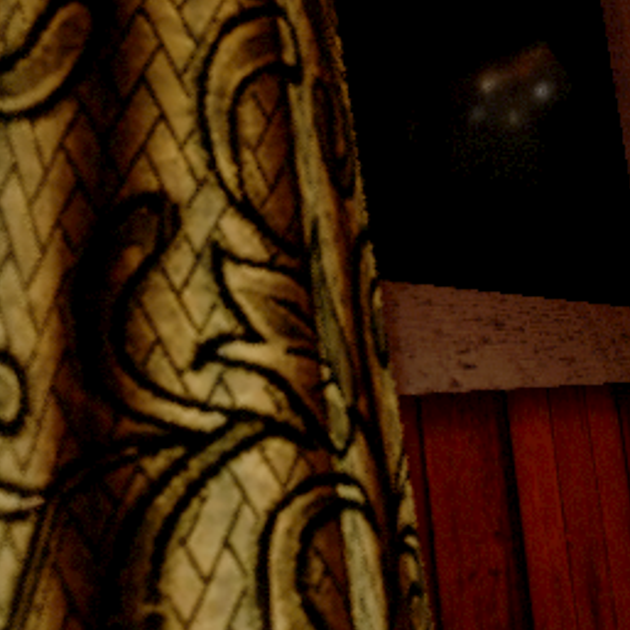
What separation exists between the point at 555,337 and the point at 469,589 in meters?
0.30

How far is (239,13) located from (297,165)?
0.29 feet

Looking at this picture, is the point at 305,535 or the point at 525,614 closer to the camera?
the point at 305,535

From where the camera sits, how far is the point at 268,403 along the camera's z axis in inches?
15.5

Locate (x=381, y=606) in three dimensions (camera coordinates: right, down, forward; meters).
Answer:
(0.03, 0.15, 0.44)

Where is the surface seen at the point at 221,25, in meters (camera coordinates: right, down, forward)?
(-0.05, -0.15, 0.40)

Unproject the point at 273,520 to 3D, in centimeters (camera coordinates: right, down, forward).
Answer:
(-2, 10, 39)

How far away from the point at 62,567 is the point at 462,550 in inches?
20.6

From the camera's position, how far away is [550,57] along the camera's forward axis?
1213 mm

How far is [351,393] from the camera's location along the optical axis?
1.47 feet

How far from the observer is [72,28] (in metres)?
0.36

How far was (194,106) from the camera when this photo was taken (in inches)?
15.2

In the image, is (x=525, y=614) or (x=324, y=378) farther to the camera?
(x=525, y=614)

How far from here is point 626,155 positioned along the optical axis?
1.39 m

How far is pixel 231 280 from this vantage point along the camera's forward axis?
391 mm

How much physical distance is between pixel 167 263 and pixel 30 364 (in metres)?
0.08

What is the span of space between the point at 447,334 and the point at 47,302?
0.49 m

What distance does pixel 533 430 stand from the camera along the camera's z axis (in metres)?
0.93

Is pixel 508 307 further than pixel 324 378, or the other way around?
pixel 508 307

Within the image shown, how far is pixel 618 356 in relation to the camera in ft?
3.40

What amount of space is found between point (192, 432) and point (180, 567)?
0.19 feet
